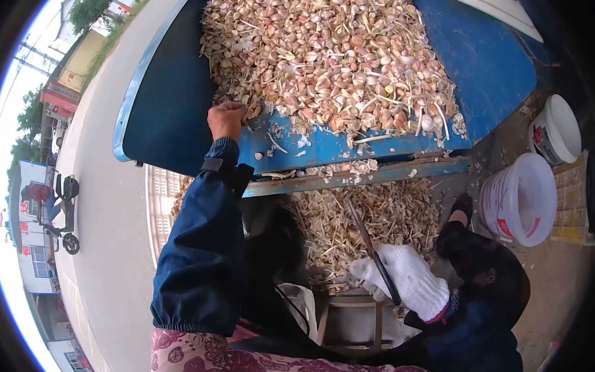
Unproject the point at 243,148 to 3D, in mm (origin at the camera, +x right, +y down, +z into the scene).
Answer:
(-126, -89, 457)

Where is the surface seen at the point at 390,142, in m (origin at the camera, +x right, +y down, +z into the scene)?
(0.176, -0.083, 0.350)

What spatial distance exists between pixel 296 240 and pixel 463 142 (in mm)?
631

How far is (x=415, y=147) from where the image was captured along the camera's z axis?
33.3 cm

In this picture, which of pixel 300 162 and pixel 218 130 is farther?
pixel 300 162

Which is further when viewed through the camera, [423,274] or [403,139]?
[403,139]

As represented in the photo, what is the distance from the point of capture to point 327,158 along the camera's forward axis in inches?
15.15

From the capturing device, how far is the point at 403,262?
0.714ft

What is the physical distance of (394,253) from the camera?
236 millimetres

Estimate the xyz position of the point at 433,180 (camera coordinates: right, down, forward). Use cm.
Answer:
(51.6, -2.1, 64.3)

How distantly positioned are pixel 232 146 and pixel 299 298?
0.643 metres

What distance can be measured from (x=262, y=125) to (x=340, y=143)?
7.38 inches

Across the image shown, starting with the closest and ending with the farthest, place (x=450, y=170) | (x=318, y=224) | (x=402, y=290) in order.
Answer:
1. (x=402, y=290)
2. (x=450, y=170)
3. (x=318, y=224)

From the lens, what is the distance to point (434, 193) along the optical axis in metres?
0.627

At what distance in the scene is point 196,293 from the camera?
18.5cm

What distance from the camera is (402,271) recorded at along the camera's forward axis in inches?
8.17

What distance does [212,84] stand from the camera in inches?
19.84

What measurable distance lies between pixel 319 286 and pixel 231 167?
0.594 metres

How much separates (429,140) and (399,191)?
0.341 meters

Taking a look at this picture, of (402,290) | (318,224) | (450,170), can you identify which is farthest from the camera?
(318,224)

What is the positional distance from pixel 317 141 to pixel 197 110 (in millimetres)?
345

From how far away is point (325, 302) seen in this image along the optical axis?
0.663 m

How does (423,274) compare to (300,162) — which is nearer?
(423,274)
